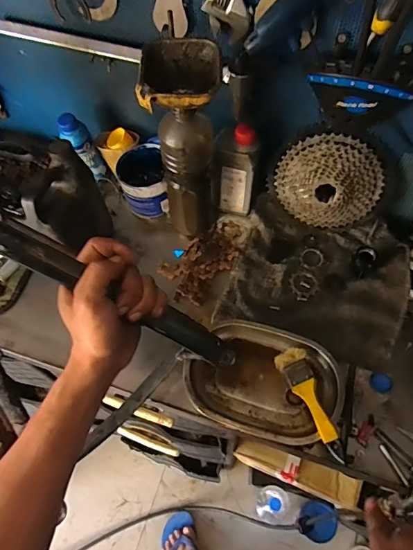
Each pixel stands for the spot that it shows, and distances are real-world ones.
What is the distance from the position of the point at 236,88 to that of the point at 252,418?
466mm

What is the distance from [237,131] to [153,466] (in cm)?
111.0

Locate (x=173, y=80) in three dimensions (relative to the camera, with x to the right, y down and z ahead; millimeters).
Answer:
(-41, -245, 519)

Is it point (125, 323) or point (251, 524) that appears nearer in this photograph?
point (125, 323)

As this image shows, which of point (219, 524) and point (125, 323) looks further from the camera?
point (219, 524)

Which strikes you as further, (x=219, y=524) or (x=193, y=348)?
(x=219, y=524)

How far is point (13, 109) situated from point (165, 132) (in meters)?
0.424

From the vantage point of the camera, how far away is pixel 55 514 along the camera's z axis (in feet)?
1.210

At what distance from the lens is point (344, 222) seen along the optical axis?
0.702 metres

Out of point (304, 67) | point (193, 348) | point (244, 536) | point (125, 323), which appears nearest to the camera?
point (125, 323)

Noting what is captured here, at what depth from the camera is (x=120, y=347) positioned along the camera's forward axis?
0.388m

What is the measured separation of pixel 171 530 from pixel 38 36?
1.277 meters

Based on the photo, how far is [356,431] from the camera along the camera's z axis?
1.843 feet

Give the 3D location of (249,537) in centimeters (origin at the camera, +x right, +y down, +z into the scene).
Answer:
(13.0, 79.0, 124.4)

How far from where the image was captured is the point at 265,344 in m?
0.628

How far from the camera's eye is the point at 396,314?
2.141ft

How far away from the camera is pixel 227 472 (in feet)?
4.236

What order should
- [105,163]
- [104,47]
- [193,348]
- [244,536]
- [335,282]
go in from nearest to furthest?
[193,348], [104,47], [335,282], [105,163], [244,536]

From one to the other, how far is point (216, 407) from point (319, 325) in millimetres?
205

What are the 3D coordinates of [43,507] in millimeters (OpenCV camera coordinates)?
(-138, 197, 350)

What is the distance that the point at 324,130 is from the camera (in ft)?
2.027

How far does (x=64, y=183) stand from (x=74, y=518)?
1.123 metres

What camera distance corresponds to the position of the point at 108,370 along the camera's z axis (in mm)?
388
